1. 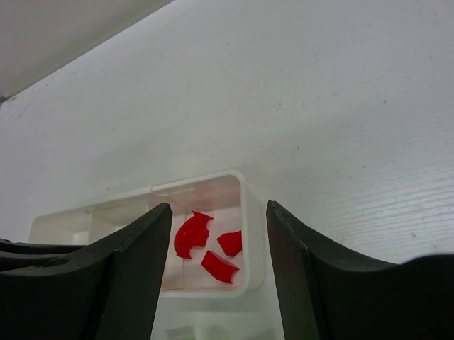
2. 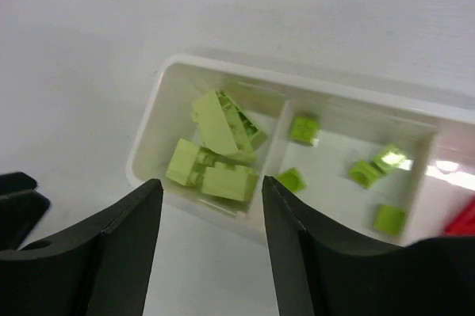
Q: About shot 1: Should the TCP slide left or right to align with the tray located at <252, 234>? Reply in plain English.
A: With respect to the fingers, the tray located at <252, 234> is located on the right.
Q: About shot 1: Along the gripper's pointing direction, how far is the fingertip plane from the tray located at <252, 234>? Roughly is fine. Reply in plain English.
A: The forward distance from the fingertips along the approach axis to the tray located at <252, 234> is 23 millimeters.
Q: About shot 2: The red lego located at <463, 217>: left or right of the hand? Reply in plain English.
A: Measured against the claw, the red lego located at <463, 217> lies right.
